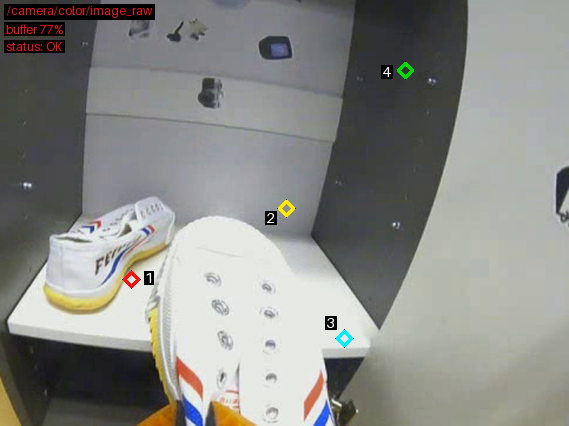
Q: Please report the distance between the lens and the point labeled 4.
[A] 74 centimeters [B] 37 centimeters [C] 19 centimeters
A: B
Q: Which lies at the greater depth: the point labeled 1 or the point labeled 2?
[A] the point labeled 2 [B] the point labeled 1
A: A
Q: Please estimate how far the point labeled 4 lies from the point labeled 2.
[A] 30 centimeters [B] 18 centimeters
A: A
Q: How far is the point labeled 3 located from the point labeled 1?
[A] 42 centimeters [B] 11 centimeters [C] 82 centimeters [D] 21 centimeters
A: D
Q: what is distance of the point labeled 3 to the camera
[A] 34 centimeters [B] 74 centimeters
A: A
